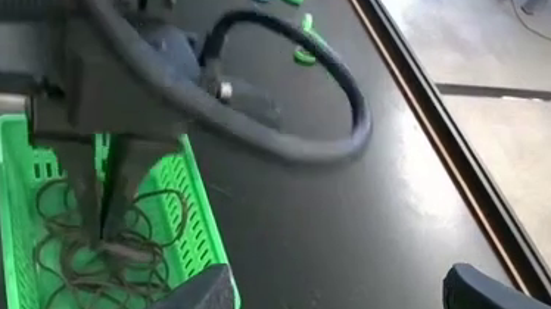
> Is the green basket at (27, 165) within a radius of 6 inches around the gripper fingertips? Answer yes or no.
No
